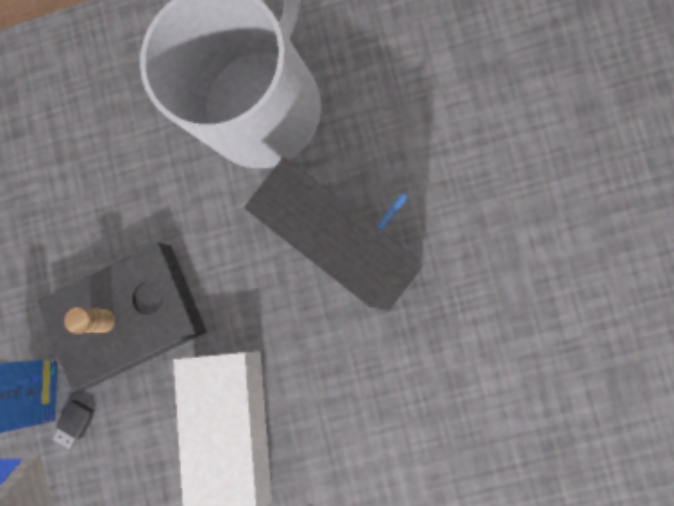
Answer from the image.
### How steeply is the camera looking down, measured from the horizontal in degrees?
76°

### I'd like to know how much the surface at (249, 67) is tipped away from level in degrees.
1°

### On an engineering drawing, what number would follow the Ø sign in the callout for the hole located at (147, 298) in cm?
2.2 centimeters

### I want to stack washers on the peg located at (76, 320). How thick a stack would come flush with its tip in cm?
2.9 centimeters

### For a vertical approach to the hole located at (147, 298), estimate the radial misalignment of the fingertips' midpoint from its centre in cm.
20.4 centimeters

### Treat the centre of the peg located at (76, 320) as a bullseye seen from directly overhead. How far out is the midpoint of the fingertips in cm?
23.1 centimeters

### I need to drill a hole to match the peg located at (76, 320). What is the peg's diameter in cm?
1.6 centimeters

